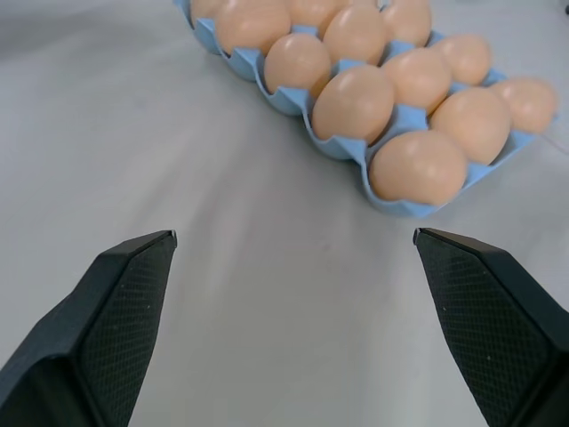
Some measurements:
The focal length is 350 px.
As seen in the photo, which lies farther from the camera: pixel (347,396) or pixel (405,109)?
pixel (405,109)
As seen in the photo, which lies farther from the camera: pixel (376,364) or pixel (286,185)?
pixel (286,185)
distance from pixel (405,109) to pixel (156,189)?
roughly 5.4 inches
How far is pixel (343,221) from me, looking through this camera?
roughly 7.1 inches
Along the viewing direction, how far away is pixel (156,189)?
roughly 7.0 inches
